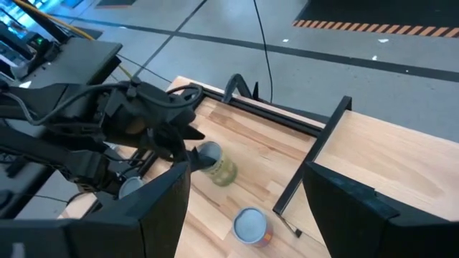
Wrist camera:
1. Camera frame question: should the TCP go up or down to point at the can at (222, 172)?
Down
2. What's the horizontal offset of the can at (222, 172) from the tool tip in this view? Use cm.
2.3 cm to the left
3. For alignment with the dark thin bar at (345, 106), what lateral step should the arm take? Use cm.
16.5 cm to the right
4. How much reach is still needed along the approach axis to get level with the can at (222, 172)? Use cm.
34.4 cm
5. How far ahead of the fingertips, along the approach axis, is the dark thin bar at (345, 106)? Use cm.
24.5 cm
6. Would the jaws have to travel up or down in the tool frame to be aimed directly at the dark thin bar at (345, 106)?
Down
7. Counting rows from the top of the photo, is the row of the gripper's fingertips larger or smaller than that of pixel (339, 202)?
Smaller
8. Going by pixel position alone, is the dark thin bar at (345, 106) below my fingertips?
No
